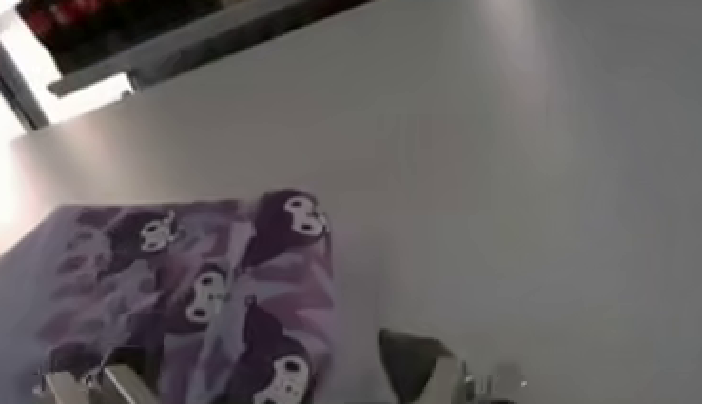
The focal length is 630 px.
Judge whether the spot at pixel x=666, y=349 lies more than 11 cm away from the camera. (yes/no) yes
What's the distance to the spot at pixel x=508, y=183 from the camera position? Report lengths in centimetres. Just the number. 30.8
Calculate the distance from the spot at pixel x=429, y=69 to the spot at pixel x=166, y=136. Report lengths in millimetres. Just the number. 238
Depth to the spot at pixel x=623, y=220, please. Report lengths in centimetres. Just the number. 26.3
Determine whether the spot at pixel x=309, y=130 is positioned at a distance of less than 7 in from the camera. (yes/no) no
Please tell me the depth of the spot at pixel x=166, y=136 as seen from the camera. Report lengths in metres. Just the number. 0.538
